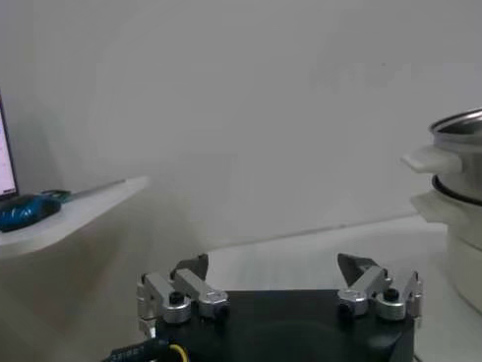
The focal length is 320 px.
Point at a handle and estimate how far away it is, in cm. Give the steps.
Position in the image: (429, 159)
Endpoints: (401, 159), (460, 159)
Size in the image = 460 - 401 = 59 px
Physical size ~ 6.7 cm
Distance = focal length * physical size / size in the image = 320 * 6.7 / 59 = 36.3 cm
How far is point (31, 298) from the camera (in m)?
0.853
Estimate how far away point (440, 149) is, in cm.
36.9
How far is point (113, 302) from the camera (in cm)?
83.1
